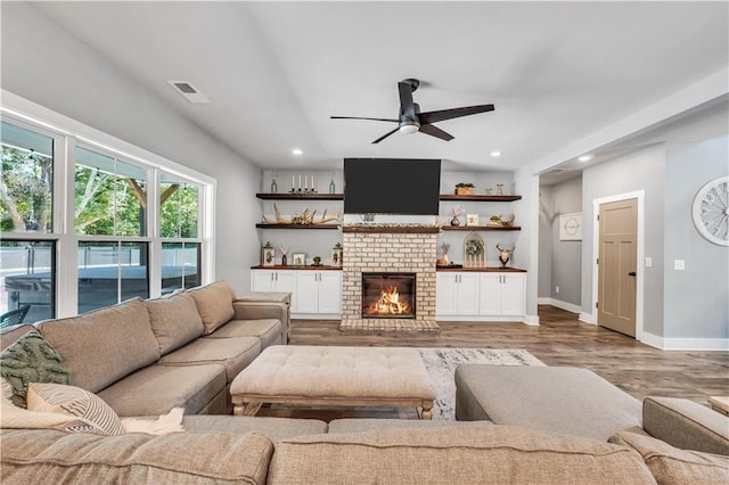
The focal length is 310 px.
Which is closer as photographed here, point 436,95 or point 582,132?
point 436,95

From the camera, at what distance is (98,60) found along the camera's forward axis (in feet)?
7.18

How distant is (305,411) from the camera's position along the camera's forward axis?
2311 mm

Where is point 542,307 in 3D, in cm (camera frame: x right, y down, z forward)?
(352, 129, 614)

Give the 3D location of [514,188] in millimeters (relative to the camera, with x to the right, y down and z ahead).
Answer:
(2656, -960, 5512)

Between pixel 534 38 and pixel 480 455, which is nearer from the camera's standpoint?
pixel 480 455

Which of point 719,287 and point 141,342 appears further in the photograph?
point 719,287

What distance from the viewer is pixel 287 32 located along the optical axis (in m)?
1.92

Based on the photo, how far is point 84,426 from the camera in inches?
32.9

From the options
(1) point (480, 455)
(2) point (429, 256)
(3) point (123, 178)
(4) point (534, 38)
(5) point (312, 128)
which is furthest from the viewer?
(2) point (429, 256)

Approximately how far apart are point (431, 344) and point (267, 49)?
3.50 meters

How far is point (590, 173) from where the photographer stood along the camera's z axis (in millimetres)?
5043

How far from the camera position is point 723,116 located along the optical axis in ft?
9.59

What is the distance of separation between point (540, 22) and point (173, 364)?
3.12 metres

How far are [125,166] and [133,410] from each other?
6.64ft

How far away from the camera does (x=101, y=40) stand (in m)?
2.04

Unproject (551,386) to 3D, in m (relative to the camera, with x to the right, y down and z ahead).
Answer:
(0.99, 0.76, 1.64)

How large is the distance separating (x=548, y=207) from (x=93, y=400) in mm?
7339

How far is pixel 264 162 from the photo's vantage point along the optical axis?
16.5 ft

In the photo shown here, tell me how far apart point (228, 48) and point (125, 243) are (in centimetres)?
181

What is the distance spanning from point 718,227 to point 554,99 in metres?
2.98

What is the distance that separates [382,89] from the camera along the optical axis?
2594 millimetres

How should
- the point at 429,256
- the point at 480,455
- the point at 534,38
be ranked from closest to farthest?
the point at 480,455, the point at 534,38, the point at 429,256
